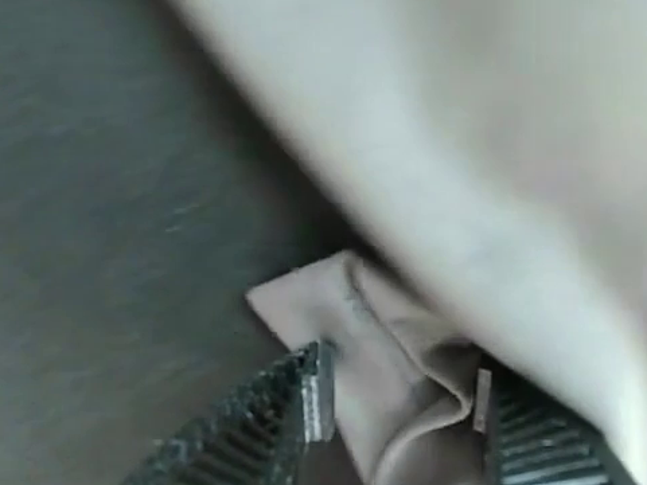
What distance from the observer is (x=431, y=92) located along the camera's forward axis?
132mm

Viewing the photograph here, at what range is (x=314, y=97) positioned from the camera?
0.134 m

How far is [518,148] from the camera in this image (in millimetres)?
133

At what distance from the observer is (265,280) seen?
0.134 metres

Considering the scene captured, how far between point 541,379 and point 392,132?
2.47 inches

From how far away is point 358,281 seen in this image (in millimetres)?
147

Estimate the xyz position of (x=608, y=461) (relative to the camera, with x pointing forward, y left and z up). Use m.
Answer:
(0.109, -0.052, -0.040)

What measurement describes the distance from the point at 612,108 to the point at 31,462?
158 mm

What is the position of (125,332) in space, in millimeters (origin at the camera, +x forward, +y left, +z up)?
(139, 44, -20)

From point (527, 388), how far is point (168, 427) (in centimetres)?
8.3

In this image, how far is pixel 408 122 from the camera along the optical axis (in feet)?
0.437

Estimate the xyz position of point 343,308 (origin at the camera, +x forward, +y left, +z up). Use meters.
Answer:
(0.150, -0.005, -0.016)

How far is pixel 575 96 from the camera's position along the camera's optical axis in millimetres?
128

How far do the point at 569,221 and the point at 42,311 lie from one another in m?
0.119

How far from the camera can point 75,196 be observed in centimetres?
13.0

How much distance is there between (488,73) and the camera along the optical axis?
13.0 cm

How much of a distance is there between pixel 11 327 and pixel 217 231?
5.3 centimetres
